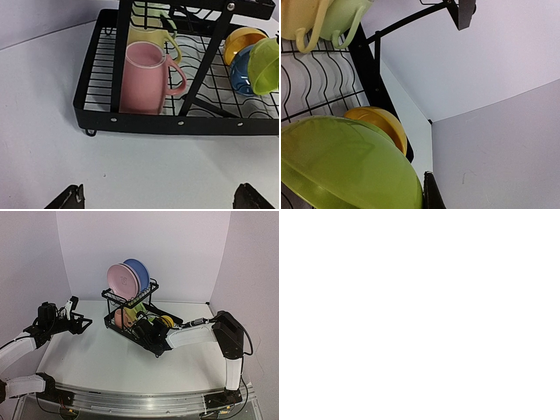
**Question:** What's the forward offset of the lime bowl seen at <271, 63> from the fingertips along the tool axis?
**Answer:** 24.1 centimetres.

**Question:** Is the lime bowl seen at <271, 63> located at the right of the gripper, in this picture? (Y/N)
**Answer:** Y.

**Question:** Is the pink mug seen at <145, 77> positioned less than 52 centimetres from the arm's fingertips? (Y/N)
**Answer:** Y.

